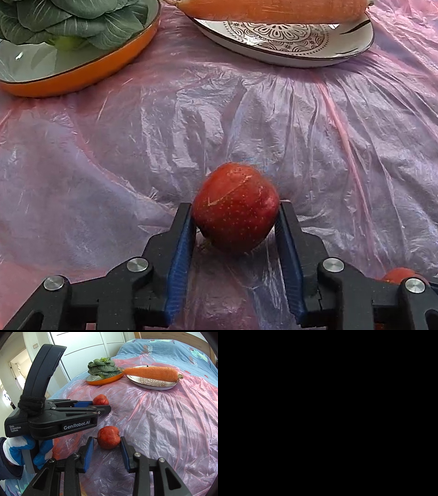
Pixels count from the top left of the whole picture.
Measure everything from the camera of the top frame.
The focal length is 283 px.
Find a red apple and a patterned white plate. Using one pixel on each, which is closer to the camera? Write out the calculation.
Red apple: pixel (235, 213), depth ≈ 10.0 cm
Patterned white plate: pixel (287, 42), depth ≈ 23.8 cm
Comparison: 10.0 < 23.8
Closer to the camera: red apple
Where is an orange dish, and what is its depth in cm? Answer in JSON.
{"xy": [79, 75], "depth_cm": 17.1}
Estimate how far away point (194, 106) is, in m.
0.165
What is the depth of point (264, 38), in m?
0.240
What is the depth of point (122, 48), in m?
0.186
